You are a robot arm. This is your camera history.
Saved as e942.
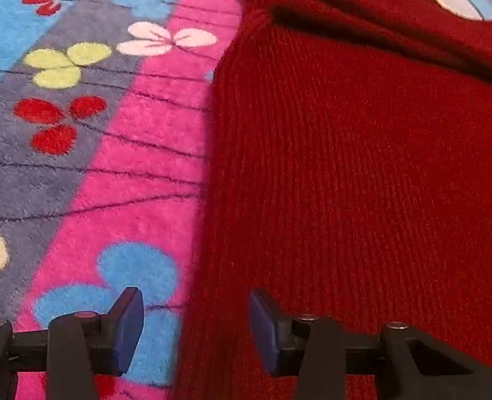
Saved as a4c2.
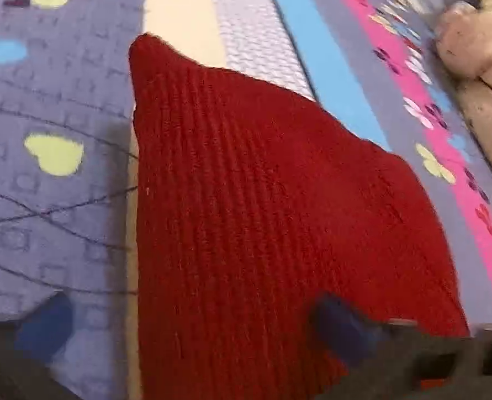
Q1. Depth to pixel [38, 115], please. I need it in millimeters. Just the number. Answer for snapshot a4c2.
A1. 268

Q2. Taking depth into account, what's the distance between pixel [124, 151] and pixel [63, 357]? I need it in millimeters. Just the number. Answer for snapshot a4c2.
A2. 155

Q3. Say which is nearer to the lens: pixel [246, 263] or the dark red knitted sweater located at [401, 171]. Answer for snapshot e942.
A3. pixel [246, 263]

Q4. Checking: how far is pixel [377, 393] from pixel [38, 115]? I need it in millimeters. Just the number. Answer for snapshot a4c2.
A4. 283

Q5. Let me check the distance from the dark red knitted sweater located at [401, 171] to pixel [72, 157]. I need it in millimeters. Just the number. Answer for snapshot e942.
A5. 222

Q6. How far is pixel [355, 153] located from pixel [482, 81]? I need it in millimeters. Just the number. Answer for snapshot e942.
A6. 278

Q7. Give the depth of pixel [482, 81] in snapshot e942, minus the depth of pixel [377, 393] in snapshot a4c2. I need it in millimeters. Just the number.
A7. 353

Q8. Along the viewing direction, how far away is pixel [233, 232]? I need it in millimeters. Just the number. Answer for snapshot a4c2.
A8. 168

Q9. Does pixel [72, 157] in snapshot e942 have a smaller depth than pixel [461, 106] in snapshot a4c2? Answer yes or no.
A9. yes

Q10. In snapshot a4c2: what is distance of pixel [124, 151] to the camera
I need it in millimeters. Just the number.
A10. 289

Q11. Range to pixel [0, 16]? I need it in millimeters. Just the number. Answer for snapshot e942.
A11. 306

